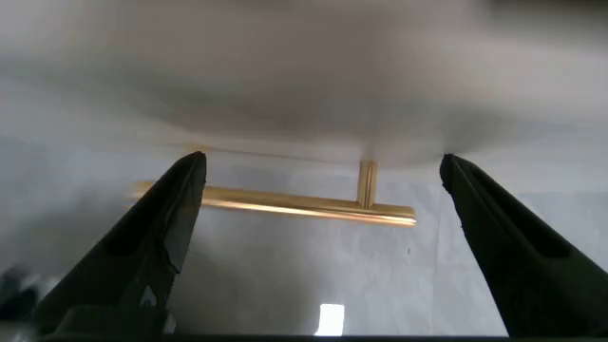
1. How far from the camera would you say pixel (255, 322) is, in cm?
58 cm
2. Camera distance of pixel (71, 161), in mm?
569 mm
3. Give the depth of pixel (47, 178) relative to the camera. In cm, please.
57 cm
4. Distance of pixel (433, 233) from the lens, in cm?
58 cm
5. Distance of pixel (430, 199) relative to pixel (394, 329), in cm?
25 cm
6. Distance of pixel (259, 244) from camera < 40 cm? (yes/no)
no
